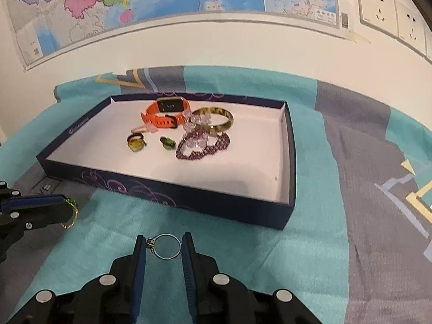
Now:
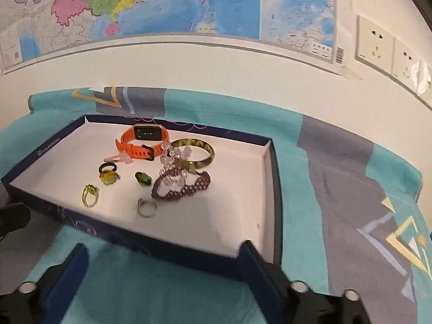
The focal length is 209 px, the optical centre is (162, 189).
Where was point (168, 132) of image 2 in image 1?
[189, 102]
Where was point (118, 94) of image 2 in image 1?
[140, 75]
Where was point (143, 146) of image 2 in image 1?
[166, 115]
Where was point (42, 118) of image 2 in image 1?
[69, 105]
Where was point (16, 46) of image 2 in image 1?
[35, 43]
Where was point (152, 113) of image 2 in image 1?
[173, 89]
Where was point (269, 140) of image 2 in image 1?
[284, 103]
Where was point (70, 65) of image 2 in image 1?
[91, 53]
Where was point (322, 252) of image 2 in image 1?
[340, 203]
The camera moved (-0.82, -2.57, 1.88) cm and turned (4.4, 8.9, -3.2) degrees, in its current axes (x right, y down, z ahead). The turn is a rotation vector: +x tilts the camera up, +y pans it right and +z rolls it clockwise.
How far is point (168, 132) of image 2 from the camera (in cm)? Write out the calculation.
Match in image 1: (189, 102)
Lens distortion: too large to triangulate
Depth by eye ≈ 29.0 cm
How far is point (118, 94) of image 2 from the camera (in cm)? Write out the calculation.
Match in image 1: (140, 75)
Lens distortion: too large to triangulate
Depth by eye ≈ 39.5 cm
